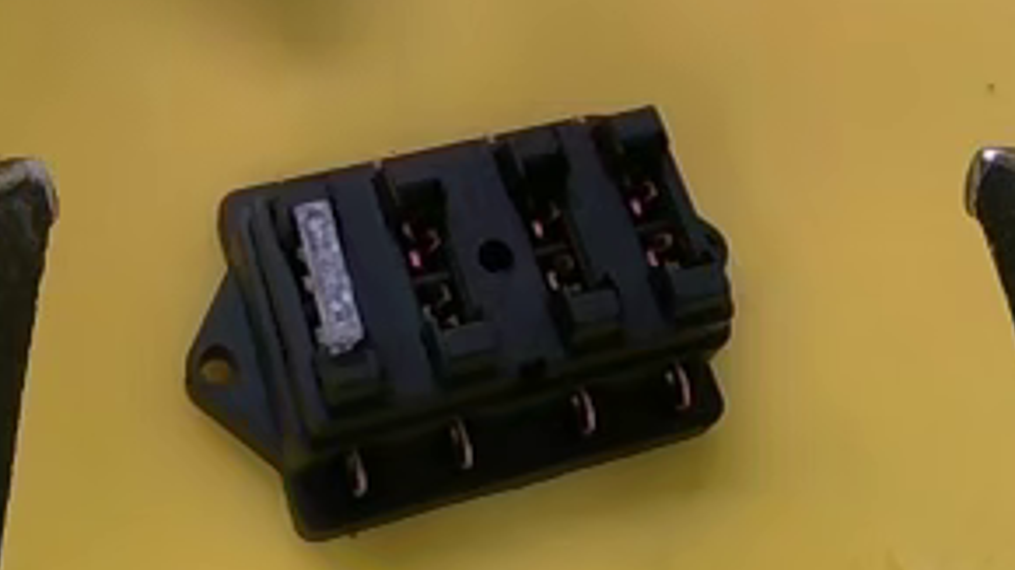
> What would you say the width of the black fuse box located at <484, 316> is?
Around 4.7 cm.
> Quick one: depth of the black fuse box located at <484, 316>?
Around 17.9 cm.
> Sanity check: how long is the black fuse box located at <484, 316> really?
Around 7.6 cm.
